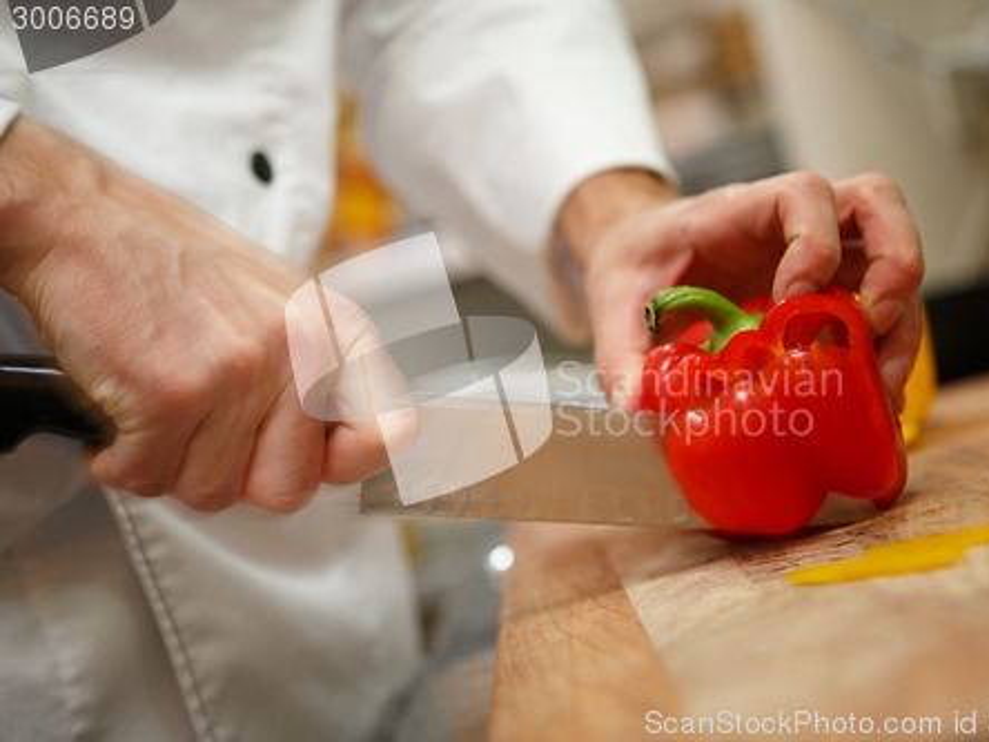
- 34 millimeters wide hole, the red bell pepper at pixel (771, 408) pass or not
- No
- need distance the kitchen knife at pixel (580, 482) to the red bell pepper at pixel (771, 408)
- 65 millimeters
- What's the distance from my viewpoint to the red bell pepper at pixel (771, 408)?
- 488 millimeters
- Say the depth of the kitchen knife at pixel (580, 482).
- 499 millimeters
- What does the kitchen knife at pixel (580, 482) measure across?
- 38 millimeters
